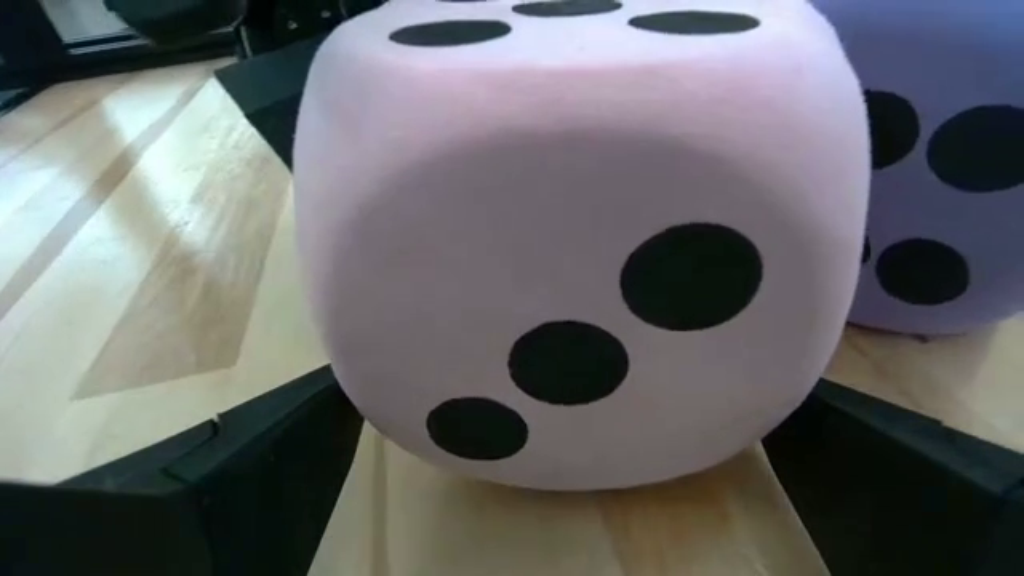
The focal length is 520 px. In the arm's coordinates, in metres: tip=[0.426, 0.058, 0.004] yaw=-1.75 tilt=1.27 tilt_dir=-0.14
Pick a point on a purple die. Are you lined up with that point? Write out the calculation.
Purple die: at (938, 176)
Where the gripper would land if lowered straight down: (562, 378)
Gap right in the image ~ 0.075 m
Gap up in the image ~ 0.017 m
Image right, in the arm's axes = (cos(yaw), sin(yaw)) = (cos(-1.75), sin(-1.75)) = (-0.178, -0.984)
Image up, in the arm's axes = (-sin(yaw), cos(yaw)) = (0.984, -0.178)
Move = gap right * image right + gap up * image up = 0.075 * (-0.178, -0.984) + 0.017 * (0.984, -0.178) = (0.003, -0.077) m
New position = tip + move = (0.426, 0.058) + (0.003, -0.077) = (0.429, -0.019) m
Distance to move = sqrt(0.003**2 + (-0.077)**2) = 0.077 m
Lined up (within 0.02 m)? 0.077 >= 0.02, so no
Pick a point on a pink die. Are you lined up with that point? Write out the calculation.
Pink die: at (578, 240)
Where the gripper would land if lowered straight down: (562, 378)
Gap right in the image ~ 0.003 m
Gap up in the image ~ -0.023 m (measured in the arm's xy plane; from this camera angle, the point appears above the landing spot)
Image right, in the arm's axes = (cos(yaw), sin(yaw)) = (cos(-1.75), sin(-1.75)) = (-0.178, -0.984)
Image up, in the arm's axes = (-sin(yaw), cos(yaw)) = (0.984, -0.178)
Move = gap right * image right + gap up * image up = 0.003 * (-0.178, -0.984) + (-0.023) * (0.984, -0.178) = (-0.023, 0.001) m
New position = tip + move = (0.426, 0.058) + (-0.023, 0.001) = (0.403, 0.059) m
Distance to move = sqrt((-0.023)**2 + 0.001**2) = 0.023 m
Lined up (within 0.02 m)? 0.023 >= 0.02, so no
